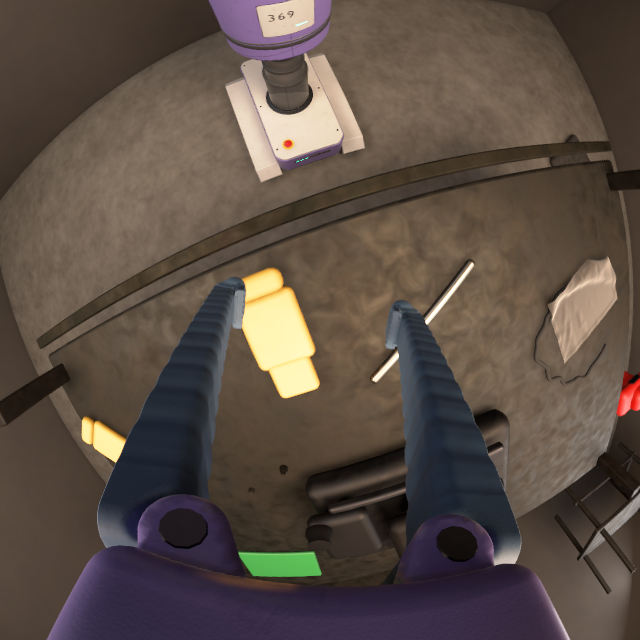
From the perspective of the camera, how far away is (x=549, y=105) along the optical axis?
1.108 m

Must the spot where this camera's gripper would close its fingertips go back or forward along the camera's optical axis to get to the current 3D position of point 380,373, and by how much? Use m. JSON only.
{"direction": "forward", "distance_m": 0.324}

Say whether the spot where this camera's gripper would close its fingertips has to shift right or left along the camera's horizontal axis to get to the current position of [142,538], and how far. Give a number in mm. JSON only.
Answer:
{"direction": "left", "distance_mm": 28}

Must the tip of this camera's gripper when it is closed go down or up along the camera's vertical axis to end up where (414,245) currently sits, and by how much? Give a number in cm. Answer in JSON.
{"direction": "up", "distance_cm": 14.8}

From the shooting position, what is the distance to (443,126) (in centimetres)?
119.6

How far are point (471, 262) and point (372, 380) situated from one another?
344mm

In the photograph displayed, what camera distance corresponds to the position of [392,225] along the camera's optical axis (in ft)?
1.862

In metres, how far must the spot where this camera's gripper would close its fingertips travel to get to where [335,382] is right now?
0.384

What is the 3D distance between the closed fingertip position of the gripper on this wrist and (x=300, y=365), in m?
0.319

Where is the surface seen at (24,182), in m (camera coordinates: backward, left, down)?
(-1.143, 2.155, -1.003)

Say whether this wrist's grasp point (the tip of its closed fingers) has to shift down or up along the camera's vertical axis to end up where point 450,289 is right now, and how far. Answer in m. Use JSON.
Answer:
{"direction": "up", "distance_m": 0.056}

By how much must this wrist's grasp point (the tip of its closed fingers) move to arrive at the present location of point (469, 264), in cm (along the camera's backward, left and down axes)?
(-26.6, -33.0, -11.1)

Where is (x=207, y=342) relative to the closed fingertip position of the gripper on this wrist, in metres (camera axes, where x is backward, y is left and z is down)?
(0.167, 0.052, 0.021)

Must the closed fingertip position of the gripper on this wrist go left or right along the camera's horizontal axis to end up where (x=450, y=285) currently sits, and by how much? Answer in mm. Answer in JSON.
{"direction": "right", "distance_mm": 286}

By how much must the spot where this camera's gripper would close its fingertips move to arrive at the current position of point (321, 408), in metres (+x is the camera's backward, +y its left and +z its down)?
(-0.367, -0.007, 0.221)

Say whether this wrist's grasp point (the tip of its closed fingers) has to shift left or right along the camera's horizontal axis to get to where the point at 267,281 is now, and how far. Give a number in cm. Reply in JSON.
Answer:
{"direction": "left", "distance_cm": 9.8}

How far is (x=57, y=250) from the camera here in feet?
4.252

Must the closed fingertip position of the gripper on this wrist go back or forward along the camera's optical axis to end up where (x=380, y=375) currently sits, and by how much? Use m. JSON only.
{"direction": "forward", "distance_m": 0.325}
